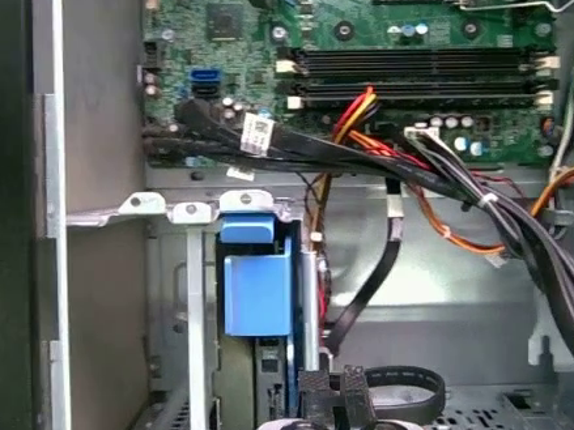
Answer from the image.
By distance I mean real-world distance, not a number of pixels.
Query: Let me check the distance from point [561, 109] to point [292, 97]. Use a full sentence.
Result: The straight-line distance between point [561, 109] and point [292, 97] is 163 millimetres.
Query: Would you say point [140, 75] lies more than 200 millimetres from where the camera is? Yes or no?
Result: Yes.
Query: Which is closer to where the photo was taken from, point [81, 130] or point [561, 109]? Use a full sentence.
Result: Of point [81, 130] and point [561, 109], the lower depth value goes to point [81, 130].
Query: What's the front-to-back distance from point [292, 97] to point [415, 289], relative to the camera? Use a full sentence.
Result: The front-to-back separation from point [292, 97] back to point [415, 289] is 46 millimetres.
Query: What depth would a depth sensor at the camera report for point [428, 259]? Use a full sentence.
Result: Relative to the camera, point [428, 259] sits at a depth of 326 millimetres.
